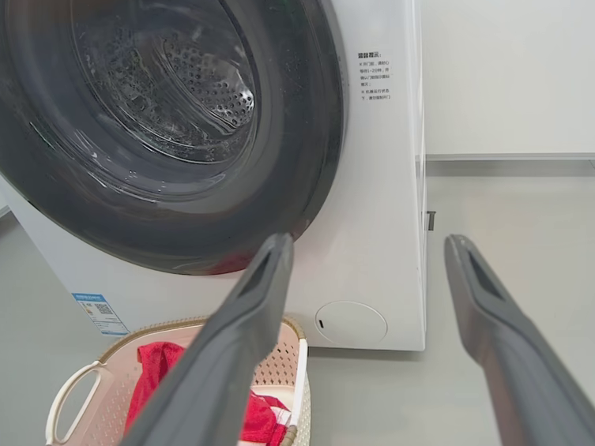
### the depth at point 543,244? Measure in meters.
0.755 meters

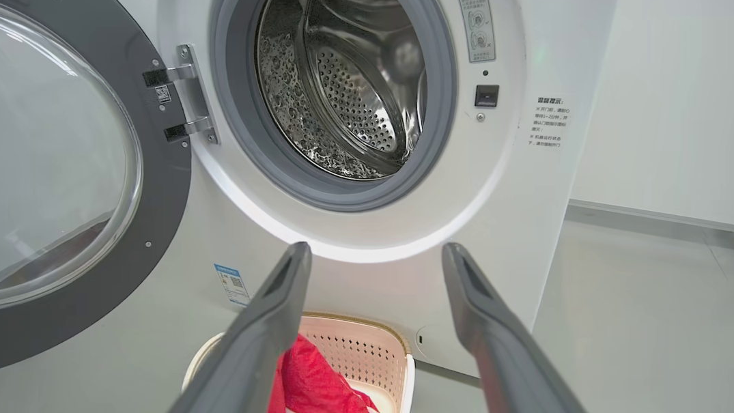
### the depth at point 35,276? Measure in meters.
0.334 meters

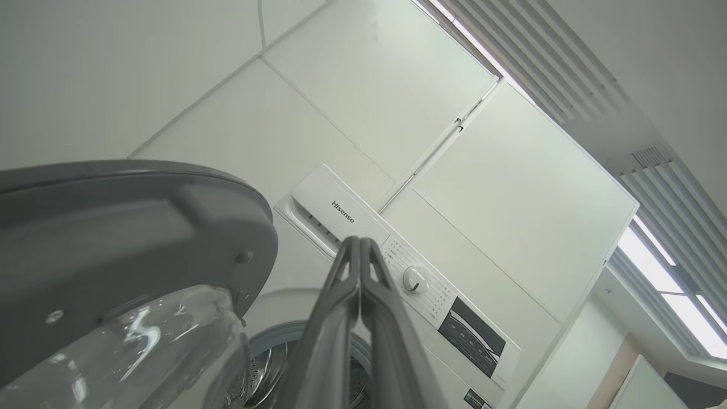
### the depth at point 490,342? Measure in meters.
0.523 meters

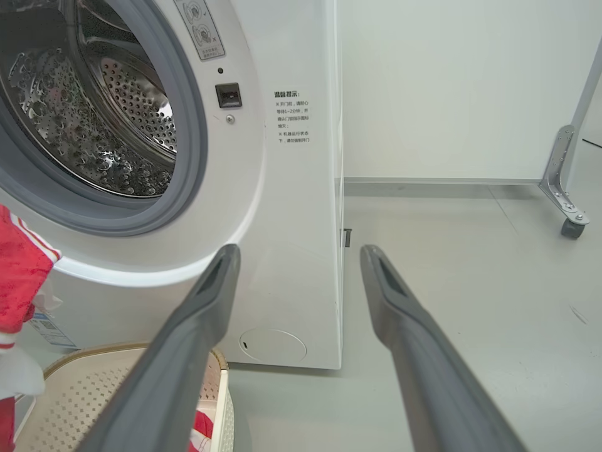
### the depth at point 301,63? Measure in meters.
0.253 meters

